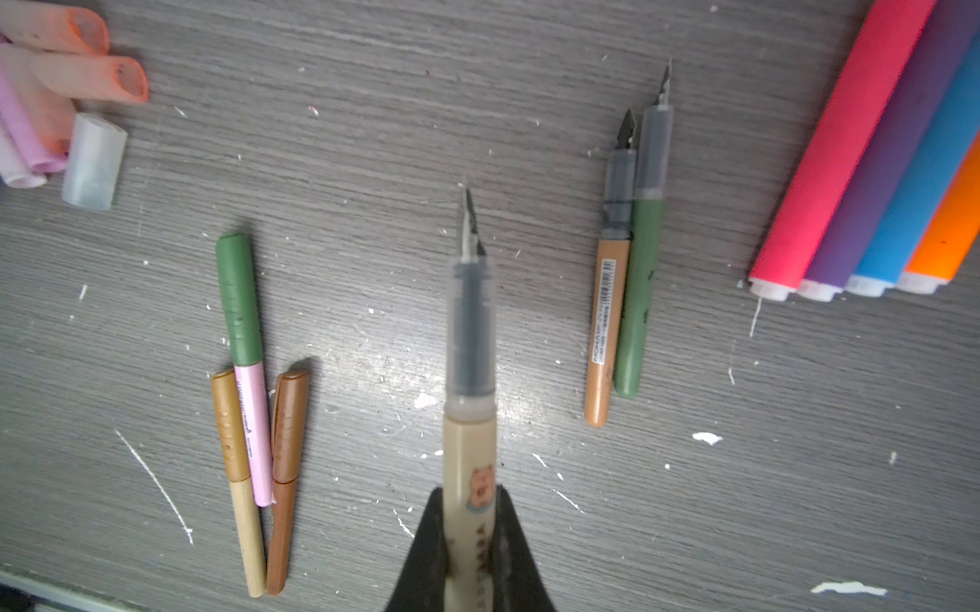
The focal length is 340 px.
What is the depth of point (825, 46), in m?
0.124
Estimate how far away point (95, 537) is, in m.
0.220
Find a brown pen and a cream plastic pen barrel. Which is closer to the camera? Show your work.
Brown pen: pixel (294, 381), depth ≈ 16.5 cm
Cream plastic pen barrel: pixel (464, 557), depth ≈ 7.5 cm
Comparison: 7.5 < 16.5
Answer: cream plastic pen barrel
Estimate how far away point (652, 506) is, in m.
0.174
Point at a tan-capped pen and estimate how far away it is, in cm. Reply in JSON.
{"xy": [222, 381], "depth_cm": 16.8}
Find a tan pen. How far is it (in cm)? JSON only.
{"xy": [620, 169], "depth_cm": 13.0}
